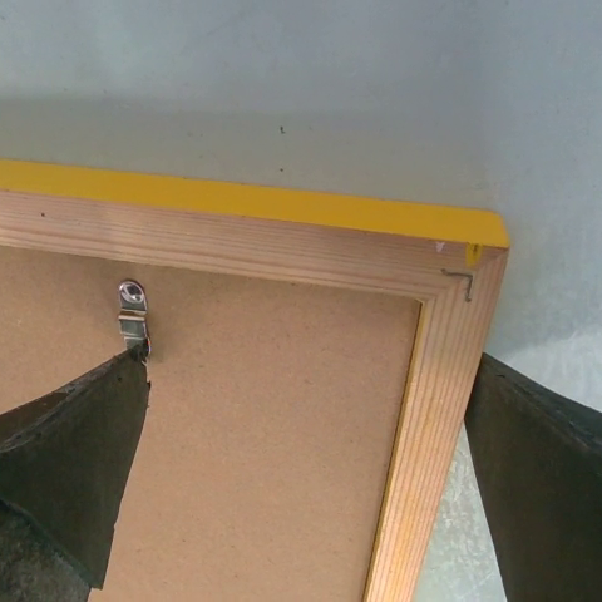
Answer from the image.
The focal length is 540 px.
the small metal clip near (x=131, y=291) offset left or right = left: 4 centimetres
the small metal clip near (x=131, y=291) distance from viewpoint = 14 centimetres
